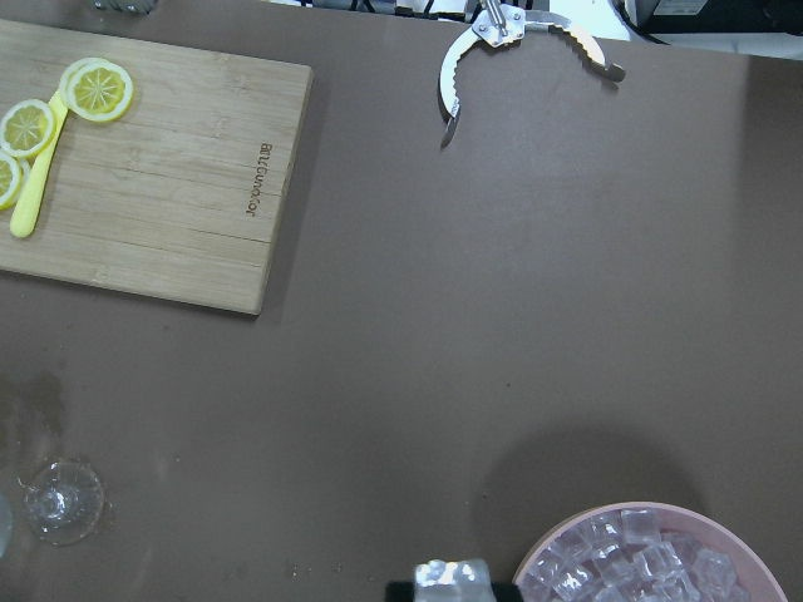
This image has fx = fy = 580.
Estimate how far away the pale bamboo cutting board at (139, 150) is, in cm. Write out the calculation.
True size ~ 23.9 cm
Edge pixels: (118, 288), (157, 44)
Apparent size = sqrt((157 - 118)**2 + (288 - 44)**2) = 247 px
Distance from the camera = focal length * true size / apparent size = 580 * 23.9 / 247 = 56.1 cm
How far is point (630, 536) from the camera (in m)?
0.412
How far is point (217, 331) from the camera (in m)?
0.519
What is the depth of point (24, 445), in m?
0.506
